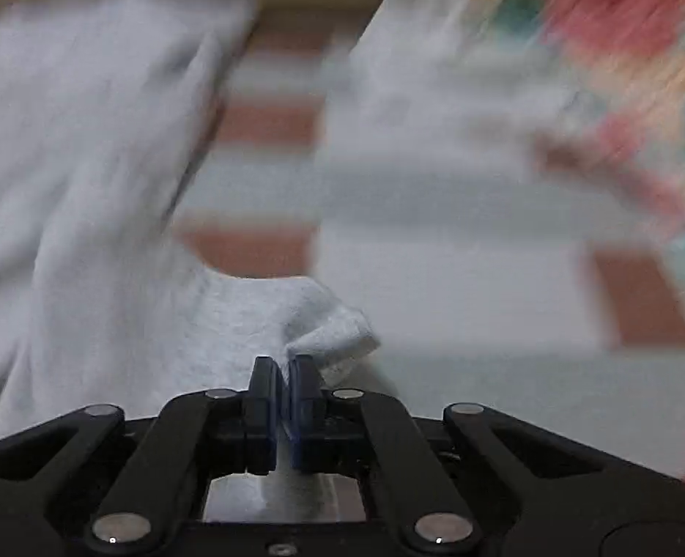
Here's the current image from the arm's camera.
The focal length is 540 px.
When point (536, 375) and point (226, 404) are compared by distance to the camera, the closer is point (226, 404).
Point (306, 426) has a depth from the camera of 9.9cm.
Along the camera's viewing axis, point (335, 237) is 26.6cm out.
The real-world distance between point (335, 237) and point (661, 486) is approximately 21.3cm.
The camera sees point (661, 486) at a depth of 6.5cm.
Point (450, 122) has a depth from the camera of 34.9cm.
